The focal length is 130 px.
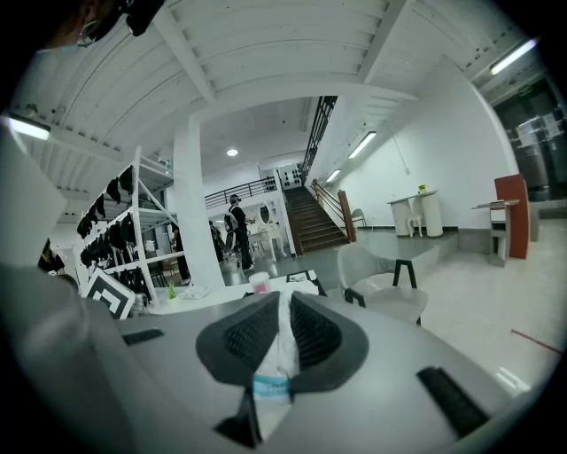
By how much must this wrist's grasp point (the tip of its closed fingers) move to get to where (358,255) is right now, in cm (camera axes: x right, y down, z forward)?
(53.8, 15.4, 80.7)

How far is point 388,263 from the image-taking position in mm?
834

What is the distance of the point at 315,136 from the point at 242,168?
3912mm

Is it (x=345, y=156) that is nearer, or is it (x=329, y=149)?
(x=329, y=149)

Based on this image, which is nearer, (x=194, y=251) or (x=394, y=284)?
(x=394, y=284)

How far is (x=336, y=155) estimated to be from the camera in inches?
148.23

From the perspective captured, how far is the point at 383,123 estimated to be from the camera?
88.94 inches

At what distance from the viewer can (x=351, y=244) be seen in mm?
956

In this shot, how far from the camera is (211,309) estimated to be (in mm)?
65

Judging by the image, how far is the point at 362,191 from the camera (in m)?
3.85

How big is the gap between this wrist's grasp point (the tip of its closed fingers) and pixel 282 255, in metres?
3.48

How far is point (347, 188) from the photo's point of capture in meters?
4.60

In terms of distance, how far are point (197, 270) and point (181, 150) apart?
1.37 metres

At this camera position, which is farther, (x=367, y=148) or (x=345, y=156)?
(x=345, y=156)

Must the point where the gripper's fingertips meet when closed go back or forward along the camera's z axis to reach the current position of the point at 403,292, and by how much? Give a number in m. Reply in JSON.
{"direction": "forward", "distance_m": 0.568}

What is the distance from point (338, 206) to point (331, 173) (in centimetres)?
184.3

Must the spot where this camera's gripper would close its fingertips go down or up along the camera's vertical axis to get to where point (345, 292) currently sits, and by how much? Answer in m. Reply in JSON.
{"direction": "down", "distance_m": 0.309}

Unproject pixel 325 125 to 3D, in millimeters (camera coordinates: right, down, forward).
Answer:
(1027, -2709, 2956)

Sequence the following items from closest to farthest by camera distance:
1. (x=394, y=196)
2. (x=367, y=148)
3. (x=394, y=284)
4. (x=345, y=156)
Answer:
1. (x=394, y=284)
2. (x=394, y=196)
3. (x=367, y=148)
4. (x=345, y=156)

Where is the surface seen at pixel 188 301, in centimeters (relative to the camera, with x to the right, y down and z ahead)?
(-52.8, 39.2, 57.0)

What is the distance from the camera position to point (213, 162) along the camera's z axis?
232.21 inches

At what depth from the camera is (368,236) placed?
3178 mm

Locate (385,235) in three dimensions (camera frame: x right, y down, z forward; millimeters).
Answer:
(2370, 178, 2772)

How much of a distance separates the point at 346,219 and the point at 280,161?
475.6cm

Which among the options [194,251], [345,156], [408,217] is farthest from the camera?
[345,156]

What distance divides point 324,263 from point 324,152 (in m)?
3.13

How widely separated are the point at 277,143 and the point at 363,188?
436.5 centimetres
